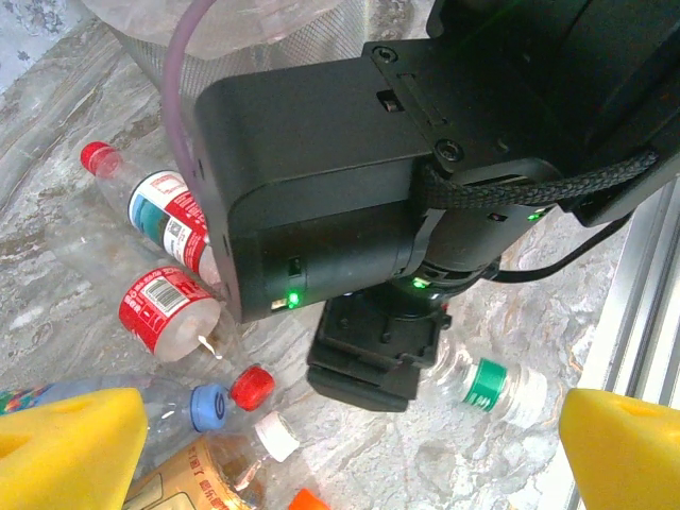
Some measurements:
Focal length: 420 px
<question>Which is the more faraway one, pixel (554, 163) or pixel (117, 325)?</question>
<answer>pixel (117, 325)</answer>
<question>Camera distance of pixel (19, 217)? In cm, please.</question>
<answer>43</answer>
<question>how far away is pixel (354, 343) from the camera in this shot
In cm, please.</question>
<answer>21</answer>
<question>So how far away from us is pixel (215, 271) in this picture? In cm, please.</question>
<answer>33</answer>
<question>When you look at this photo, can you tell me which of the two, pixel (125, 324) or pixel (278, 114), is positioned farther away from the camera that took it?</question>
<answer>pixel (125, 324)</answer>
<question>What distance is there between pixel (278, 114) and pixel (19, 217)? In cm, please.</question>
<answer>46</answer>
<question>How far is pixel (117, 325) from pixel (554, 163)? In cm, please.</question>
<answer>38</answer>
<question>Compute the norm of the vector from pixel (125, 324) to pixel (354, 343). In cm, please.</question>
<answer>21</answer>
